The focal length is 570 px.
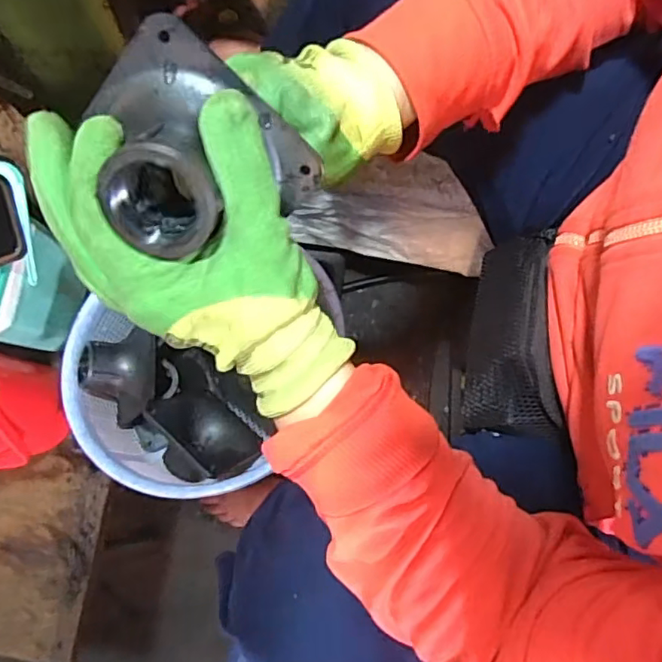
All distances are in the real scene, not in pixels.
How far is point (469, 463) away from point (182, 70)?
233 millimetres

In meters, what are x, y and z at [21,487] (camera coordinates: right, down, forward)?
(-0.343, 0.176, 0.647)

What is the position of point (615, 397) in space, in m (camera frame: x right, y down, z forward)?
(0.122, 0.028, 0.234)

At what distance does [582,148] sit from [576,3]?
11.0 centimetres

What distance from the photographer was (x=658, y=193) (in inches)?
9.37

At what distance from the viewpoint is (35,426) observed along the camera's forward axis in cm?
64.4

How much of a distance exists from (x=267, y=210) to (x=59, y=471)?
0.541 m

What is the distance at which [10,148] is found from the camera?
51.6cm

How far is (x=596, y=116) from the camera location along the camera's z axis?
382mm

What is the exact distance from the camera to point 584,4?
0.312 meters

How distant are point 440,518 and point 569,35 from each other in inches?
10.89

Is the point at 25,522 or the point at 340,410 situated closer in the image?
the point at 340,410

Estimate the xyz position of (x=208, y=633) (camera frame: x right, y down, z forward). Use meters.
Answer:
(-0.218, 0.546, 1.017)

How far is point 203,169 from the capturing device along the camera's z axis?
0.737 ft

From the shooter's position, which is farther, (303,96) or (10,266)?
(10,266)

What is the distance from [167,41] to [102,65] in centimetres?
54.4

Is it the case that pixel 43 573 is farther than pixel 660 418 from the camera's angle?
Yes

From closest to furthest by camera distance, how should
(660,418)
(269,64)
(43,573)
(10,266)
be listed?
(660,418) → (269,64) → (10,266) → (43,573)

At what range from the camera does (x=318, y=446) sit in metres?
0.259

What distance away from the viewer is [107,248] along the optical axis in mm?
235

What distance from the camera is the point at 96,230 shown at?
234 millimetres

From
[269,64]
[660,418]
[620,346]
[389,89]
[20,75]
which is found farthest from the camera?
[20,75]

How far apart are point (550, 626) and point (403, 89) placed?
0.865 feet
